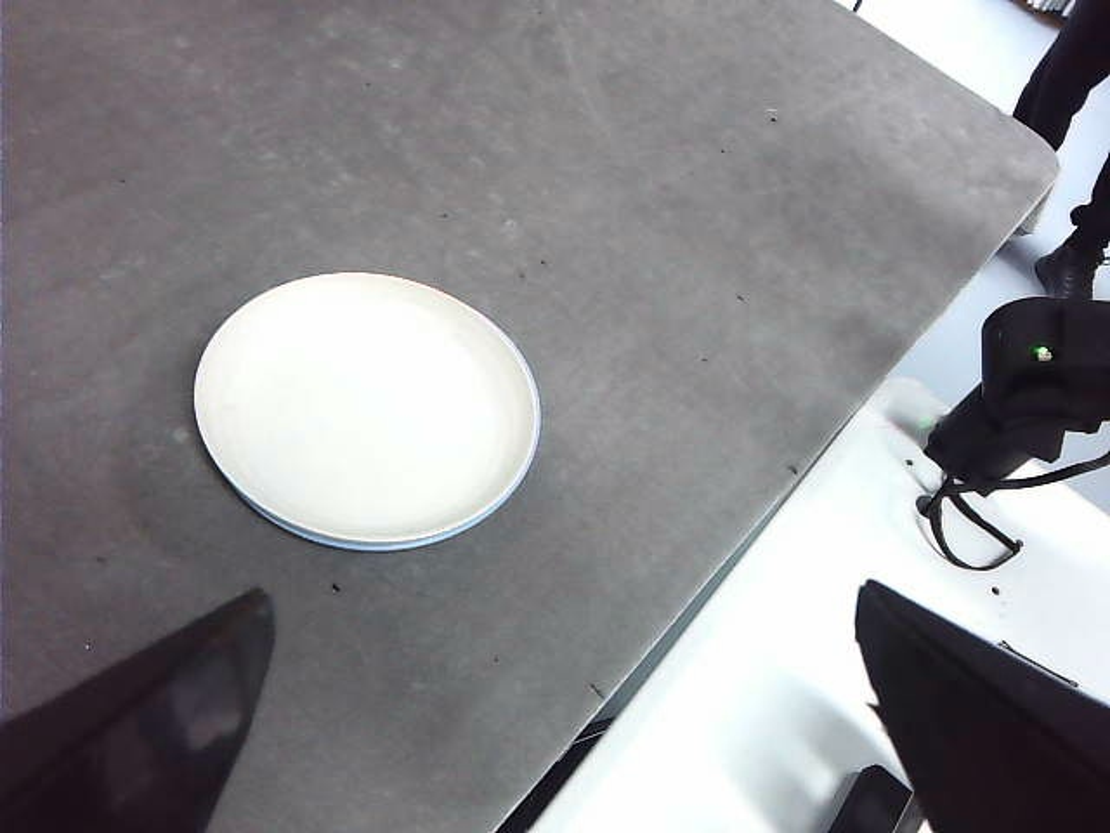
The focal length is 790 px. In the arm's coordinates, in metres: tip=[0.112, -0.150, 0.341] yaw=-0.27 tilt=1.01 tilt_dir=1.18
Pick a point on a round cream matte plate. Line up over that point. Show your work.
Round cream matte plate: at (368, 408)
Where the gripper would land: below the image
Gap right in the image ≈ -0.076 m
Gap up in the image ≈ 0.263 m
Image right, in the arm's axes = (cos(yaw), sin(yaw)) = (cos(-0.27), sin(-0.27)) = (0.964, -0.267)
Image up, in the arm's axes = (-sin(yaw), cos(yaw)) = (0.267, 0.964)
Move = gap right × image right + gap up × image up = -0.076 × (0.964, -0.267) + 0.263 × (0.267, 0.964) = (-0.003, 0.274) m
Target = tip + move = (0.112, -0.150) + (-0.003, 0.274) = (0.109, 0.124) m
Distance to move = √((-0.003)² + 0.274²) = 0.274 m
Already lined up (within 0.02 m)? 0.274 ≥ 0.02, so no
